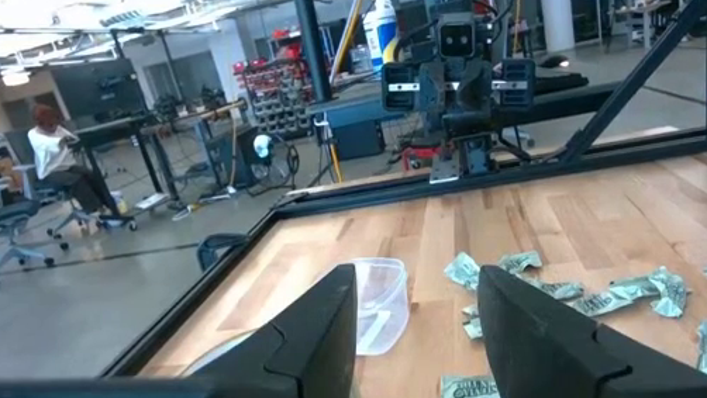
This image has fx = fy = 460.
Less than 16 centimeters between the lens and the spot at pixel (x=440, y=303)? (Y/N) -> N.
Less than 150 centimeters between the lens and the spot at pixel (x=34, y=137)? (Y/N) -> N.
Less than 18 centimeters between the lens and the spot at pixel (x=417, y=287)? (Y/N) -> N.
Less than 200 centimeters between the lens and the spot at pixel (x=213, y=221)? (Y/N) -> N.
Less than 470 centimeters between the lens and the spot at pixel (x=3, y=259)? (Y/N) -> Y.
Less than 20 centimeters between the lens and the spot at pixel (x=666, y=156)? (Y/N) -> N.
